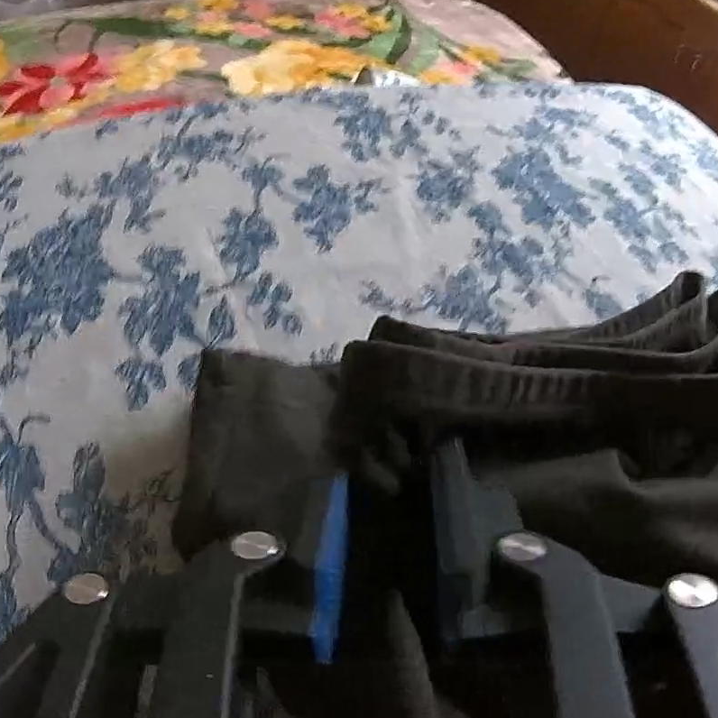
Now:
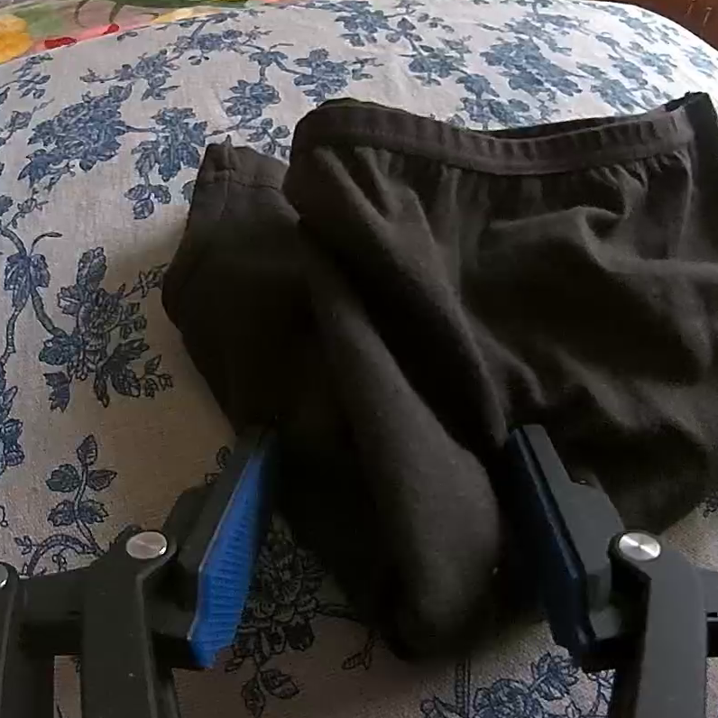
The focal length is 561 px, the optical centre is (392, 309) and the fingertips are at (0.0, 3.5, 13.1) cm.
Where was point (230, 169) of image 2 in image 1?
[231, 383]
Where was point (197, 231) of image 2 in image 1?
[203, 469]
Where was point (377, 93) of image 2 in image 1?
[384, 236]
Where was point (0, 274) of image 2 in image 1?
out of view
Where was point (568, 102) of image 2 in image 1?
[582, 237]
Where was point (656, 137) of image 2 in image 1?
[683, 358]
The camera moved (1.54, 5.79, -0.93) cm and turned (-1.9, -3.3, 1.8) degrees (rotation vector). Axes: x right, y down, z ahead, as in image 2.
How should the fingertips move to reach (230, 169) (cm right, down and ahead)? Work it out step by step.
Match in image 1: (231, 383)
Lens distortion: small
With the camera's turn undone = (231, 383) rotated by (1.9, 3.3, -1.8) degrees = (268, 368)
Disparity in y = 368 - 169 = 199 px
Pixels from centre = 368 - 309 = 59 px
Depth = (focal length * move down - pixels from centre * move ahead) / disparity = (561 * 5.79 - 59 * (-0.93)) / 199 = (3248.19 - (-54.87)) / 199 = 3303.06 / 199 = 16.6 cm
Right of the camera: about -5.1 cm
Down from the camera: about -4.4 cm
Offset = (right, down, depth) - fingertips = (-5.1, -4.4, 16.6) - (0.0, 3.5, 13.1) = (-5.1, -7.9, 3.5) cm
Between the fingers? no
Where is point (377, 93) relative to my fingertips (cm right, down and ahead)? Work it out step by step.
Match in image 1: (384, 236)
Lens distortion: too large to triangulate
Estimated depth: about 23.7 cm
Right of the camera: about -0.7 cm
Down from the camera: about -9.7 cm
Offset = (right, down, depth) - fingertips = (-0.7, -9.7, 23.7) - (0.0, 3.5, 13.1) = (-0.7, -13.2, 10.6) cm
Between the fingers? no
